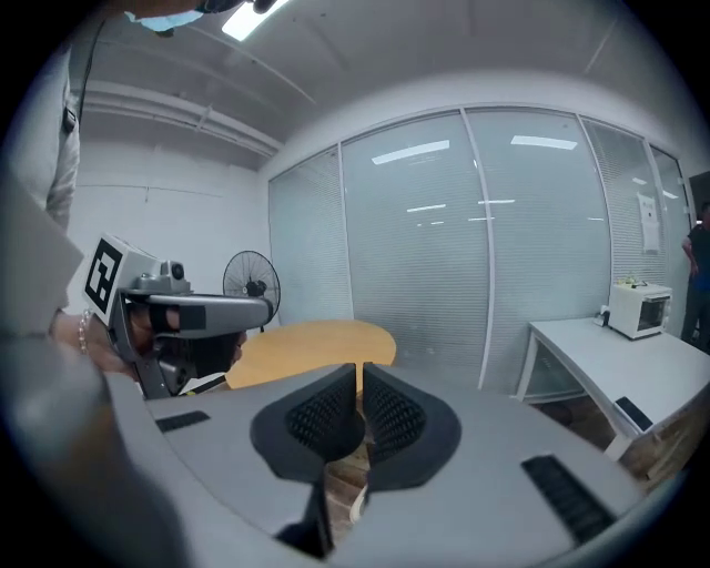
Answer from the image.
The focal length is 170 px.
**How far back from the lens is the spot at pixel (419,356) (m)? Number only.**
1.28

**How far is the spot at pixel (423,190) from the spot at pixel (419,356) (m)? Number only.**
1.30

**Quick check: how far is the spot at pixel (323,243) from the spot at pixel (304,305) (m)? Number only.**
0.70

